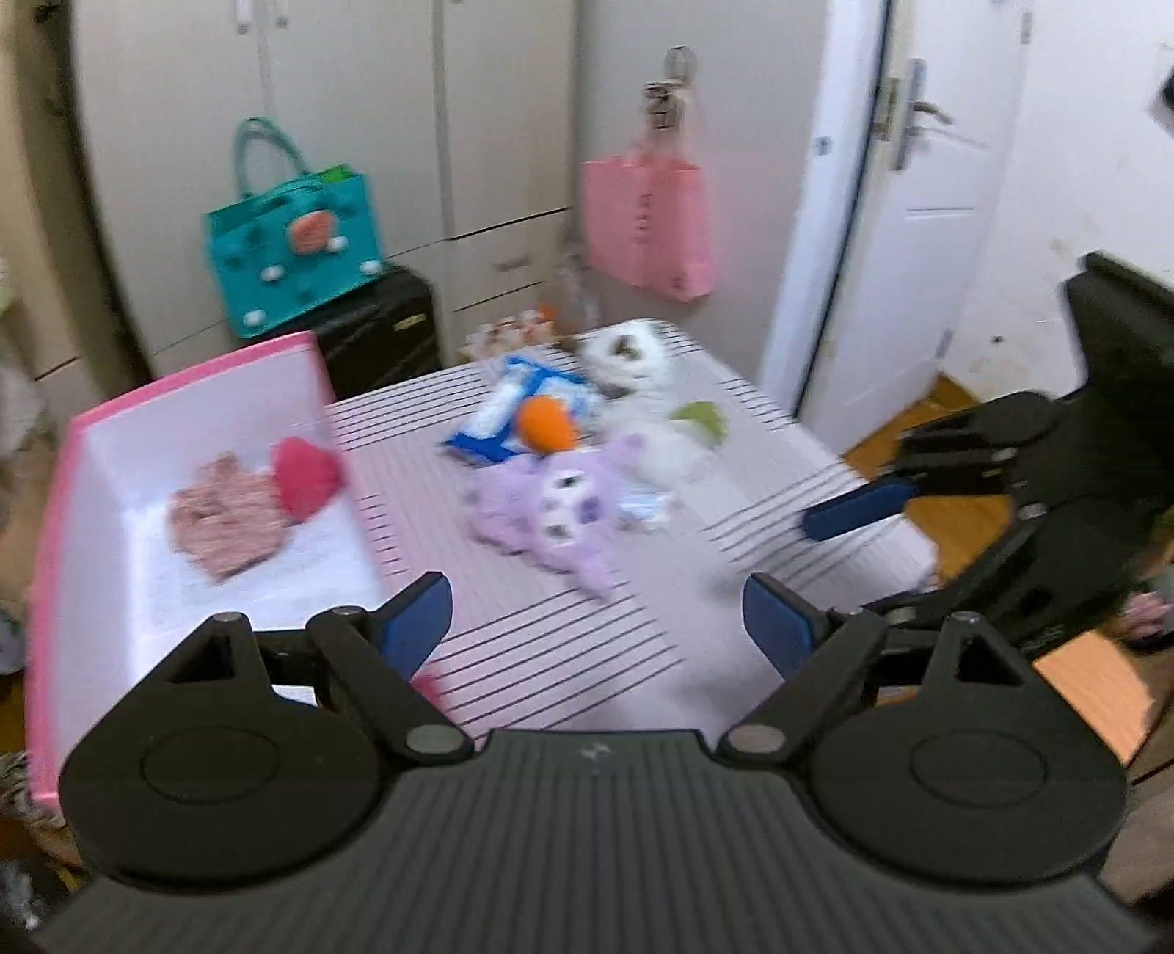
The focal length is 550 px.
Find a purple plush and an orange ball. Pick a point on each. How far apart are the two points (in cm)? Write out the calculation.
Purple plush: at (551, 507), depth ~ 33.0 cm
Orange ball: at (547, 424), depth ~ 38.4 cm
Gap in the image plane ~ 5.3 cm
Depth gap = 38.4 - 33.0 = 5.4 cm
Distance = sqrt(gap in the image plane**2 + depth gap**2) = sqrt(5.3**2 + 5.4**2) = 7.6 cm
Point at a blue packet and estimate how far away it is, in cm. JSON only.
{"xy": [508, 409], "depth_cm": 42.8}
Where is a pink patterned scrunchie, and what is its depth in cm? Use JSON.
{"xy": [221, 518], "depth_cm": 30.7}
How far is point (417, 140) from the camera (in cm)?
91.7
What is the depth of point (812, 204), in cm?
79.3
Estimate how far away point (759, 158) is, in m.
0.800
